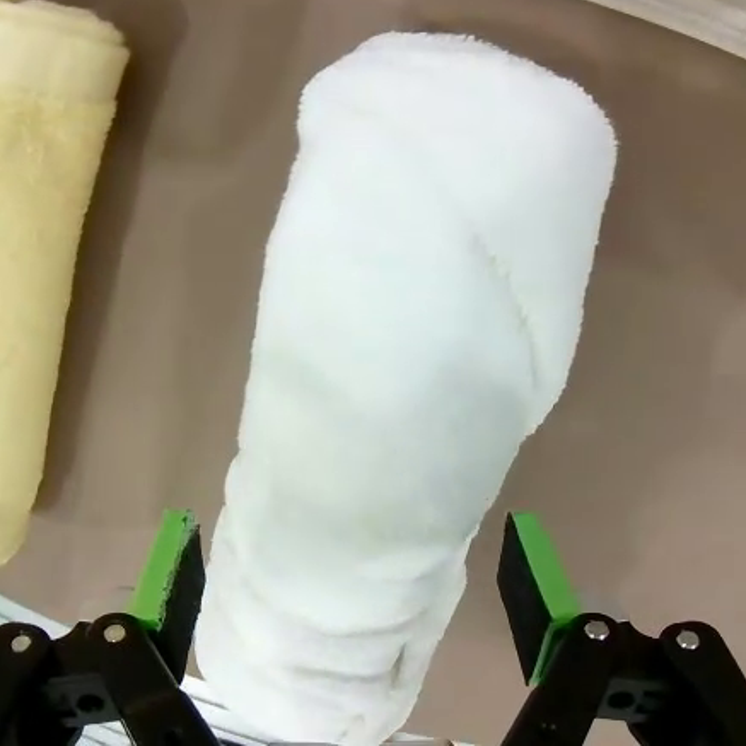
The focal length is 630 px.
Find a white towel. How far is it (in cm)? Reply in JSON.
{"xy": [437, 229], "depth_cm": 12.6}
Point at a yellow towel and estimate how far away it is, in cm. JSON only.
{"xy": [9, 84], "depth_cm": 14.3}
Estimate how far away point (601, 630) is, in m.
0.09
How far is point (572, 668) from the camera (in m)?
0.08
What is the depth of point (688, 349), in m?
0.20
